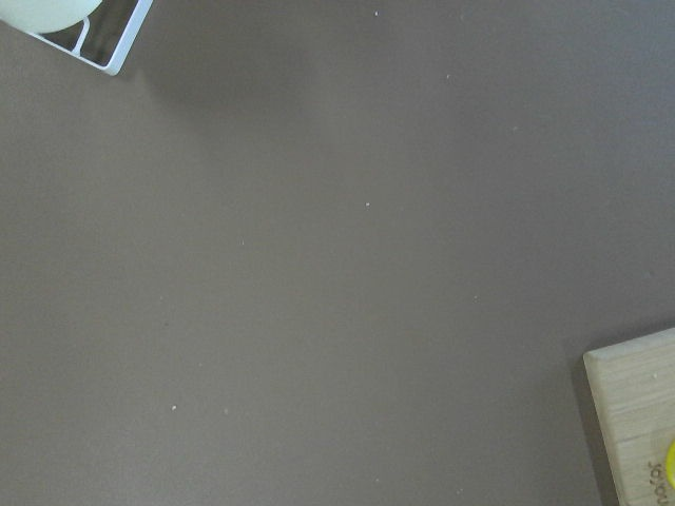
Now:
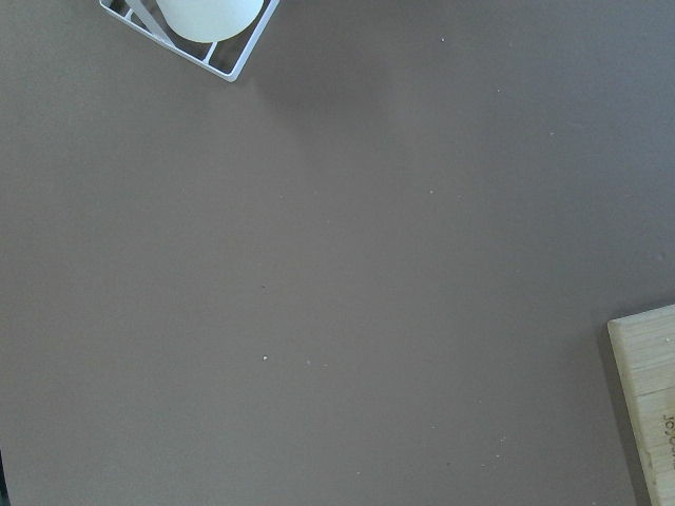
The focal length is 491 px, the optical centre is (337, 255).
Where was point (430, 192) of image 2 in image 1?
[366, 204]
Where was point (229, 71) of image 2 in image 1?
[106, 62]
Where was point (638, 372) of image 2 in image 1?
[619, 415]
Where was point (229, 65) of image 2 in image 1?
[108, 56]
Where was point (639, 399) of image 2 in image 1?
[620, 444]
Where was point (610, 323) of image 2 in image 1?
[586, 355]
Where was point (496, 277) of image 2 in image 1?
[448, 305]
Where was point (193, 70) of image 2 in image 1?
[64, 61]
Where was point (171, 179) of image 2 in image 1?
[47, 201]
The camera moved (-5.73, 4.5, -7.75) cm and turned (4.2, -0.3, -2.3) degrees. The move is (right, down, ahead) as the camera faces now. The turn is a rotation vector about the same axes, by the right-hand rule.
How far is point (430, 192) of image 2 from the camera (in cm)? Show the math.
Same point in image 1: (366, 204)
Lens distortion: small
Corrected for the turn = (366, 204) rotated by (-4.2, 0.3, 2.3) degrees = (370, 241)
Shift in x = 370 - 430 = -60 px
Pixels from centre = 370 - 337 = 33 px
Depth = (focal length * move right - pixels from centre * move ahead) / shift = (491 * (-5.73) - 33 * (-7.75)) / (-60) = (-2813.43 - (-255.75)) / (-60) = -2557.68 / (-60) = 42.6 cm
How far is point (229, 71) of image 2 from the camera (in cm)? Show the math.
Same point in image 1: (106, 62)
Lens distortion: small
Corrected for the turn = (106, 62) rotated by (-4.2, 0.3, 2.3) degrees = (122, 94)
Shift in x = 122 - 229 = -107 px
Pixels from centre = 122 - 337 = -215 px
Depth = (focal length * move right - pixels from centre * move ahead) / shift = (491 * (-5.73) - (-215) * (-7.75)) / (-107) = (-2813.43 - 1666.25) / (-107) = -4479.68 / (-107) = 41.9 cm
